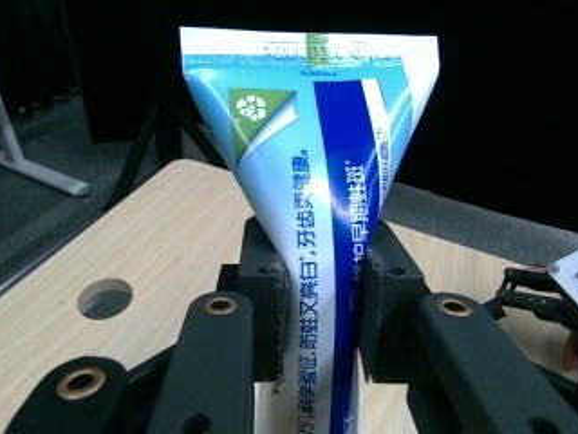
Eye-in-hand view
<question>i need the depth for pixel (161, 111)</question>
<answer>~56.7 inches</answer>
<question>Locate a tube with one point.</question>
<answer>(320, 225)</answer>
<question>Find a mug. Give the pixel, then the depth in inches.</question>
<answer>no mug in view</answer>
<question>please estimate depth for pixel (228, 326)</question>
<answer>~2.5 inches</answer>
